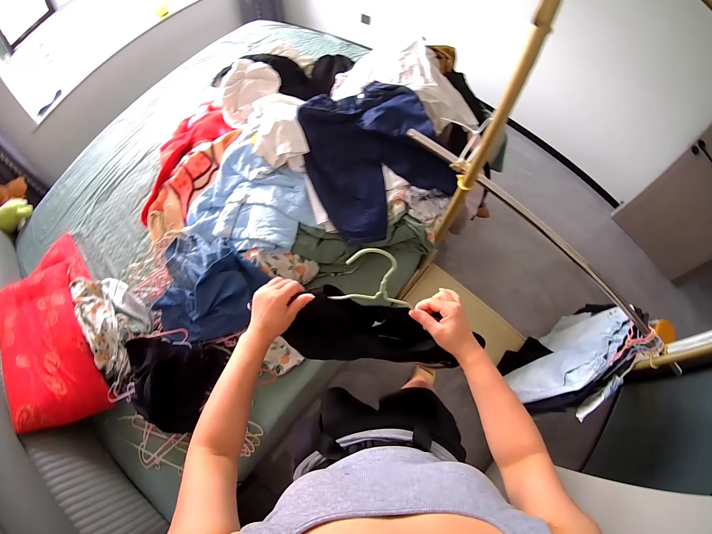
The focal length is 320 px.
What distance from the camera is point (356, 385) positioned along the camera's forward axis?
1.965 metres

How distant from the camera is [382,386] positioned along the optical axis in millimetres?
1874

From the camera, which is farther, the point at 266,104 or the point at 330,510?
the point at 266,104

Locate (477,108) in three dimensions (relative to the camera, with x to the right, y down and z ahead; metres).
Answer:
(0.449, -0.581, 1.003)

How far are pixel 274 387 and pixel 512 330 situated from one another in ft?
3.498

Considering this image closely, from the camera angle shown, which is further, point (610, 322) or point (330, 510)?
point (610, 322)

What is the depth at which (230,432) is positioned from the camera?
0.369 m

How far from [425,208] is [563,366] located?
70.1 centimetres

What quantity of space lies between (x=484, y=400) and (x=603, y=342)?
2.230ft

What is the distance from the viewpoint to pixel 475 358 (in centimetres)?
43.7

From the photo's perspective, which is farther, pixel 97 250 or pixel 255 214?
pixel 97 250

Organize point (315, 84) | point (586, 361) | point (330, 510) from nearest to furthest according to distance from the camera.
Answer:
point (330, 510)
point (586, 361)
point (315, 84)

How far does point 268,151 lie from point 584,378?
3.776ft

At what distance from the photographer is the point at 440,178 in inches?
38.77

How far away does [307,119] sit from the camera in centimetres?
91.9

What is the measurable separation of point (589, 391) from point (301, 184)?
3.488ft

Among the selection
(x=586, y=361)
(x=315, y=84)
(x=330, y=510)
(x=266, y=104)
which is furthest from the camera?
(x=315, y=84)

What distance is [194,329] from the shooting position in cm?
83.0

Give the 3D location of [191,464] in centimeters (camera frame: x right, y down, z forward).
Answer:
(-20.8, 25.3, 30.6)

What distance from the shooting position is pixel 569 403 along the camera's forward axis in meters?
0.728

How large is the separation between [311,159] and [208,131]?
0.476m

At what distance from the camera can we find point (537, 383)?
865 mm

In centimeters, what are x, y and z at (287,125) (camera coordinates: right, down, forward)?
(-21.0, -43.3, 89.0)
